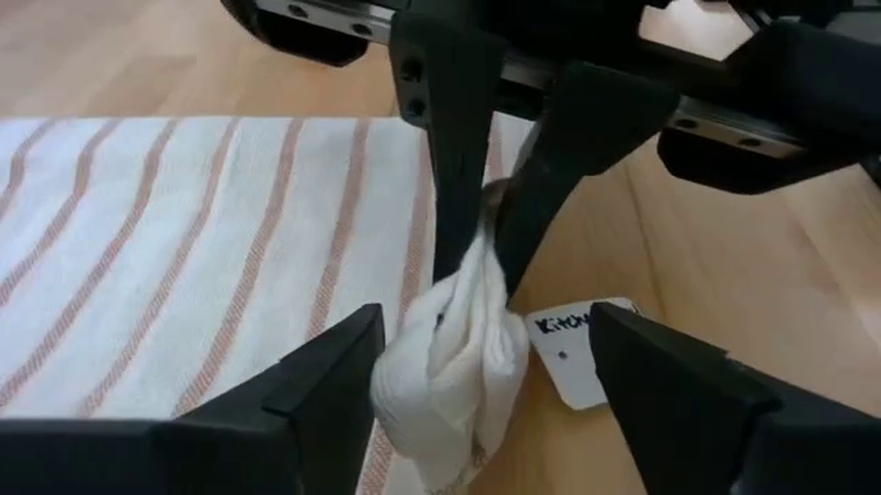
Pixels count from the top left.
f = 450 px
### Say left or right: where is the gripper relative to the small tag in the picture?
left

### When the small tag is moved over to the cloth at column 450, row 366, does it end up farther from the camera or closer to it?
closer

